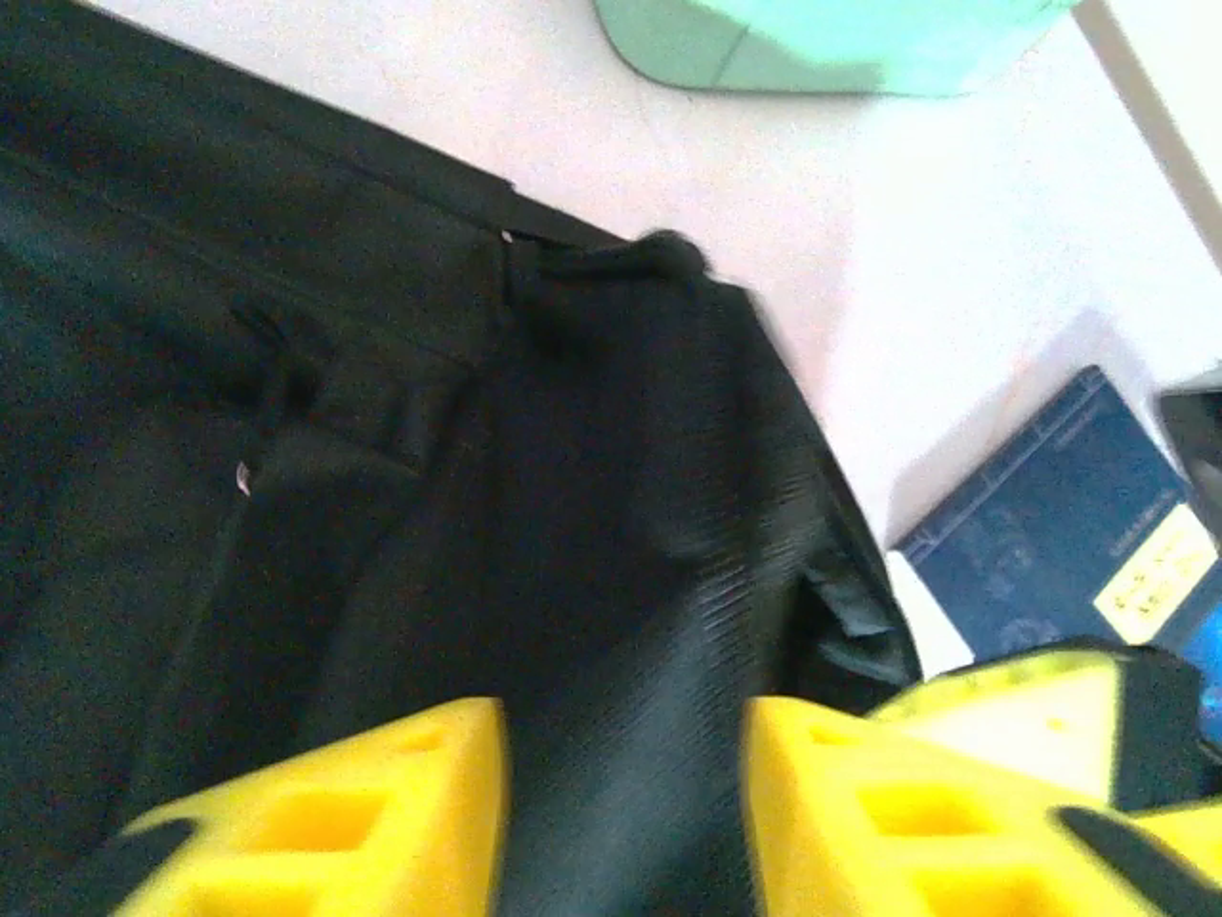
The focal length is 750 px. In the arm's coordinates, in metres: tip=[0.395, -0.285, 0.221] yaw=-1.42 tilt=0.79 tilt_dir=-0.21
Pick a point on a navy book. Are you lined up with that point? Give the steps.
Navy book: pixel (1060, 554)
Where the gripper would land if lowered straight down: (448, 683)
Offset right in the picture ≈ 0.303 m
Offset up in the picture ≈ 0.055 m
Picture right, in the arm's axes = (cos(yaw), sin(yaw)) = (cos(-1.42), sin(-1.42)) = (0.150, -0.989)
Picture up, in the arm's axes = (-sin(yaw), cos(yaw)) = (0.989, 0.150)
Move = offset right × picture right + offset up × picture up = 0.303 × (0.150, -0.989) + 0.055 × (0.989, 0.150) = (0.100, -0.291) m
Target = tip + move = (0.395, -0.285) + (0.100, -0.291) = (0.495, -0.576) m
Distance to move = √(0.100² + (-0.291)²) = 0.308 m
Lined up (within 0.02 m)? 0.308 ≥ 0.02, so no
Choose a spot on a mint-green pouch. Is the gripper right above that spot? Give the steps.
Mint-green pouch: pixel (821, 39)
Where the gripper would land if lowered straight down: (448, 683)
Offset right in the picture ≈ 0.153 m
Offset up in the picture ≈ 0.285 m
Picture right, in the arm's axes = (cos(yaw), sin(yaw)) = (cos(-1.42), sin(-1.42)) = (0.150, -0.989)
Picture up, in the arm's axes = (-sin(yaw), cos(yaw)) = (0.989, 0.150)
Move = offset right × picture right + offset up × picture up = 0.153 × (0.150, -0.989) + 0.285 × (0.989, 0.150) = (0.305, -0.109) m
Target = tip + move = (0.395, -0.285) + (0.305, -0.109) = (0.700, -0.394) m
Distance to move = √(0.305² + (-0.109)²) = 0.324 m
Lined up (within 0.02 m)? 0.324 ≥ 0.02, so no
